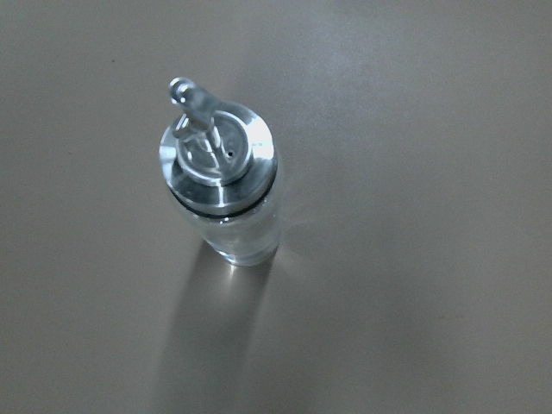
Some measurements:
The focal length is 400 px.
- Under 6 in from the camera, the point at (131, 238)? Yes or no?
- No
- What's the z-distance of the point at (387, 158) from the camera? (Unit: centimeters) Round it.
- 35 cm
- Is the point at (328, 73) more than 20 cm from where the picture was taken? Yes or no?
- Yes
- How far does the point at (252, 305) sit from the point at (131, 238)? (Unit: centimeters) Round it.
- 12 cm
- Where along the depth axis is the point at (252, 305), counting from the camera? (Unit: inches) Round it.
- 13 in
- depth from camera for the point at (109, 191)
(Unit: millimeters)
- 342 mm
